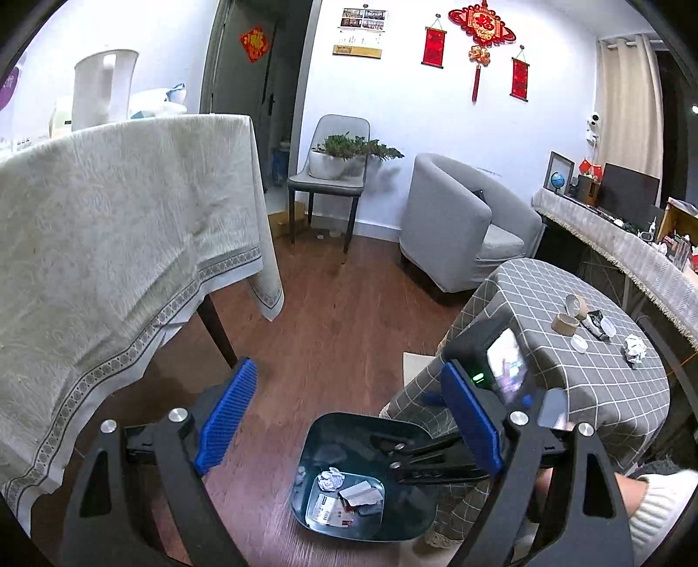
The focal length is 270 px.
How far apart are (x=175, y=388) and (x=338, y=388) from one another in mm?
529

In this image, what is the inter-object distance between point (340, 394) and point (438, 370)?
1.364 feet

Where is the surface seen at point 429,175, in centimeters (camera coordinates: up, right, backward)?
(54.1, 39.2, -115.1)

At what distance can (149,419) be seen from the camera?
557 mm

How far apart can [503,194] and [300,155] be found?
135.6cm

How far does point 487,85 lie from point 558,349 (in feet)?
5.96

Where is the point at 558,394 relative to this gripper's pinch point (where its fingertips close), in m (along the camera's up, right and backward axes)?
(-0.050, 0.171, -0.023)

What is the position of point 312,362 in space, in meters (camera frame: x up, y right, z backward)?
(-0.250, -0.116, -0.880)

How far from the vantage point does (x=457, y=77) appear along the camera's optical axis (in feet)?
4.00

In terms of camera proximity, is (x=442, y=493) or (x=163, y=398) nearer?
(x=442, y=493)

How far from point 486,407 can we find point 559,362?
27.4cm

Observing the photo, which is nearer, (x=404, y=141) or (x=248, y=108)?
(x=404, y=141)

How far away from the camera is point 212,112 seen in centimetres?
163.1

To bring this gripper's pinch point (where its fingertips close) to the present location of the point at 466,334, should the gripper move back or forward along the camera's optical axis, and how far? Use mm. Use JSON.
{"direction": "forward", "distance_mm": 36}

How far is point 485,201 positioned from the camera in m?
1.44

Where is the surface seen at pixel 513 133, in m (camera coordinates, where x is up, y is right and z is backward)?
(1.060, 1.133, -1.334)

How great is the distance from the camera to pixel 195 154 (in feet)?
0.92

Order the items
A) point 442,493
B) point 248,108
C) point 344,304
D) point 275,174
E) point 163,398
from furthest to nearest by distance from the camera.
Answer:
point 275,174, point 248,108, point 344,304, point 163,398, point 442,493

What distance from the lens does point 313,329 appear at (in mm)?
1023

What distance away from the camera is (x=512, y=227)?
132.9 cm

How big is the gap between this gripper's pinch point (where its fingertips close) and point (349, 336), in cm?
89.5

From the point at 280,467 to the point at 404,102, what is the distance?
6.294 feet

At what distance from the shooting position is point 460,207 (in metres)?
1.02

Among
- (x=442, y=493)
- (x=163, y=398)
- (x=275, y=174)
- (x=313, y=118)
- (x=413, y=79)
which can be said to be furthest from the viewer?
(x=275, y=174)

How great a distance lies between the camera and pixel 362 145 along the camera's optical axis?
1.39m

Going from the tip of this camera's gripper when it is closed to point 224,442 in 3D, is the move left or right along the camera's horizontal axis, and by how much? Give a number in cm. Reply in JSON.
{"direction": "left", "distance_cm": 4.6}

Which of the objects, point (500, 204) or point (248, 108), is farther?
point (248, 108)
